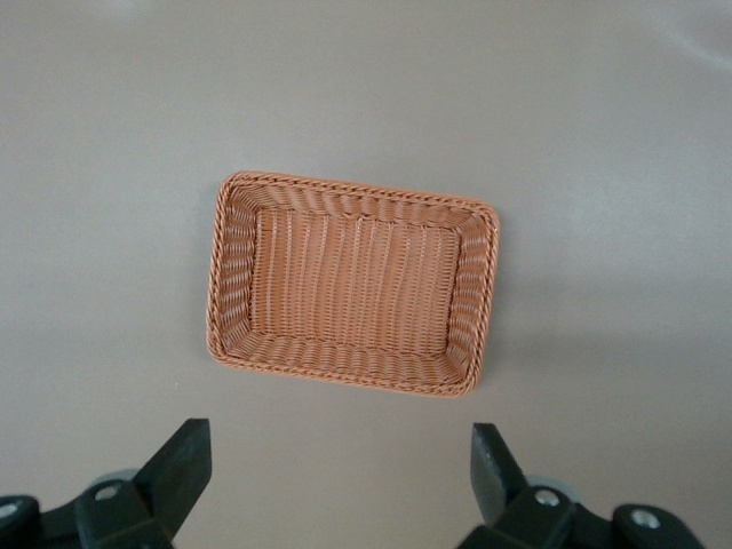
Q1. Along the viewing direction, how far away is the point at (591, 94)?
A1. ~56.7 centimeters

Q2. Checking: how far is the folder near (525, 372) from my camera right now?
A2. Folder not visible

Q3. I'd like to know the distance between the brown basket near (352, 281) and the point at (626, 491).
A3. ~47.6 centimeters

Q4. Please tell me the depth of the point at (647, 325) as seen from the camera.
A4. ~58.9 centimeters

